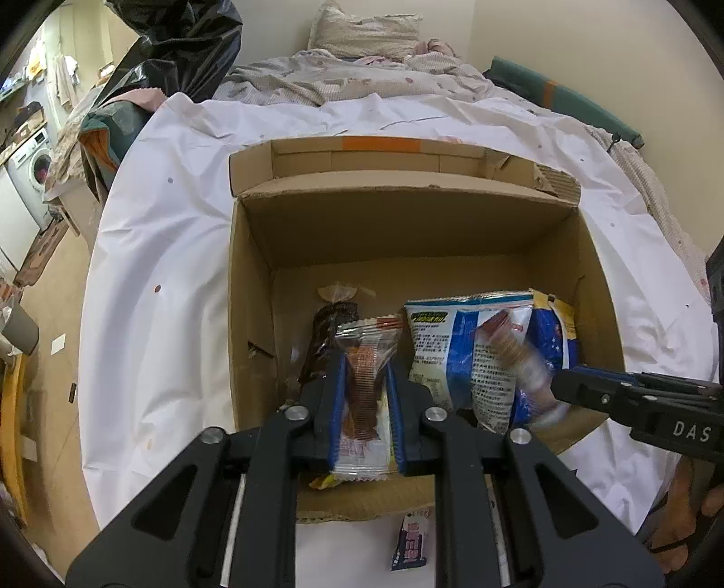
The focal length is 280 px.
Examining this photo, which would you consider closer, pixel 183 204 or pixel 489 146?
pixel 183 204

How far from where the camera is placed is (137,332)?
0.747ft

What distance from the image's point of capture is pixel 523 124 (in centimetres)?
54.6

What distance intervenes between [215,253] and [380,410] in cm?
28.0

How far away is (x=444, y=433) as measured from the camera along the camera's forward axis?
68 mm

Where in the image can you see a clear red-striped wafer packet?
(364, 389)

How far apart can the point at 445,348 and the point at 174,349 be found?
24.7 cm

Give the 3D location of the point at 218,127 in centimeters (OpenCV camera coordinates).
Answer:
(-28.2, -31.5, 42.0)

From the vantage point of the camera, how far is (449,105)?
0.627 m

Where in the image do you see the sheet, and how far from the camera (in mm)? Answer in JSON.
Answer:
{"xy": [159, 253], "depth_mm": 275}

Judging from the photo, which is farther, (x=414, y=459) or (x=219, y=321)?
(x=219, y=321)

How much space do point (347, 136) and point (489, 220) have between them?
0.198 m

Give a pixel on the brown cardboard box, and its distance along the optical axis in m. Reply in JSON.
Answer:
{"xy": [254, 317], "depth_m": 0.168}

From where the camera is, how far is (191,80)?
391mm

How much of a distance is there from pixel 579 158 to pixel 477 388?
0.712 metres

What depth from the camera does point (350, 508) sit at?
110 millimetres

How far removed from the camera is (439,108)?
63.9 centimetres

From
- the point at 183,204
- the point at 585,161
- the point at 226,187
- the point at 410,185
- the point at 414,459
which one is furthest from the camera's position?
the point at 585,161

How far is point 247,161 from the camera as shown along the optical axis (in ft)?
0.580

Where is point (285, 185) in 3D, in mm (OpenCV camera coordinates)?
(-49, -65, 161)
